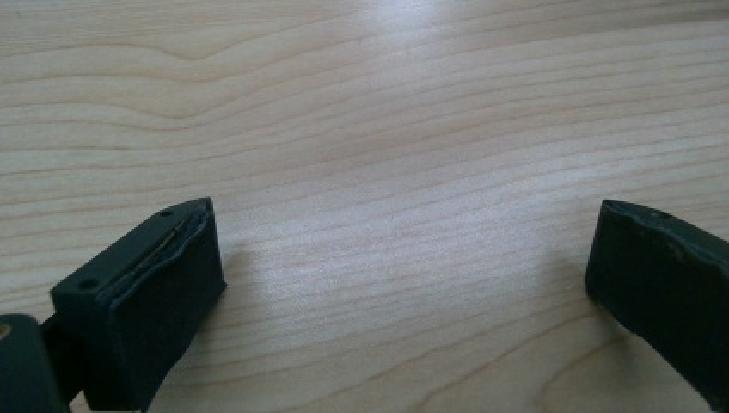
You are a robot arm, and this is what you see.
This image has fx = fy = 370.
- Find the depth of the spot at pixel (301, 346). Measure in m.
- Approximately 0.084 meters
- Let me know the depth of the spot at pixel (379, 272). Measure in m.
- Approximately 0.091 meters
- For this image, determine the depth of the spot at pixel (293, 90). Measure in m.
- Approximately 0.116 meters
